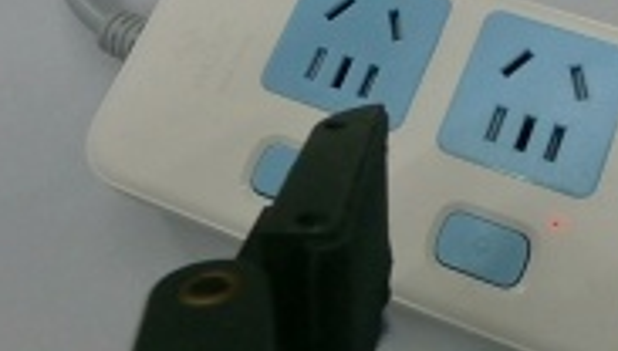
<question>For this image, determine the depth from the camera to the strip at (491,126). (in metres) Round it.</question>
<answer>0.15</answer>
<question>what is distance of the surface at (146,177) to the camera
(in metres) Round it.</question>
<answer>0.17</answer>
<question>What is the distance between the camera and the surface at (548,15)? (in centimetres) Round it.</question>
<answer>15</answer>
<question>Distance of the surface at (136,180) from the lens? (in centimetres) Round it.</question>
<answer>17</answer>
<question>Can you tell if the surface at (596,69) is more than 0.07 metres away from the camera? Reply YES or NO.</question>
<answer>YES</answer>
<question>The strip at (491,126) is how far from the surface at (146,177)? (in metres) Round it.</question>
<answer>0.07</answer>
